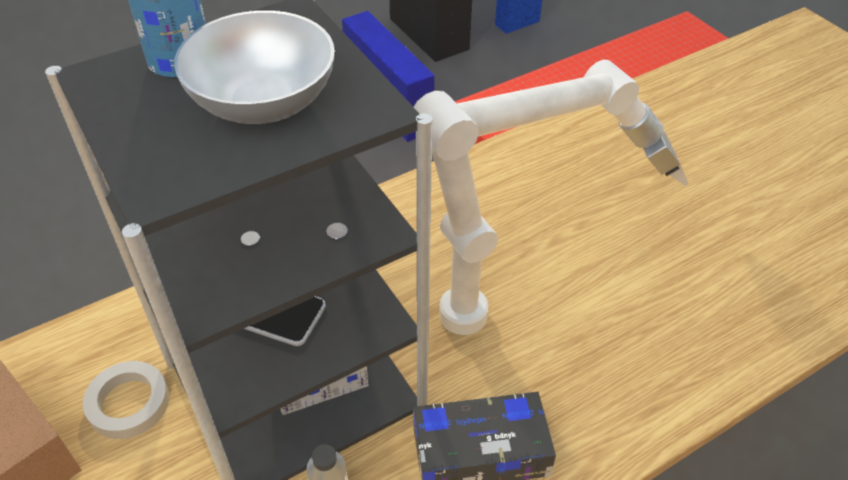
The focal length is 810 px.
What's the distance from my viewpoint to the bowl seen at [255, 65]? around 81.8 cm
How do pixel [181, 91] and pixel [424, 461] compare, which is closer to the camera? pixel [181, 91]
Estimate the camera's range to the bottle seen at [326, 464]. around 99.8 cm
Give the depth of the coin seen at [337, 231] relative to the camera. around 91.3 cm
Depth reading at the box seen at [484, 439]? around 107.5 cm
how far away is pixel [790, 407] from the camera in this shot around 210.0 cm
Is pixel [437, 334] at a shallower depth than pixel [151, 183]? no
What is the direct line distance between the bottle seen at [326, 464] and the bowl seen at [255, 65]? around 49.1 cm
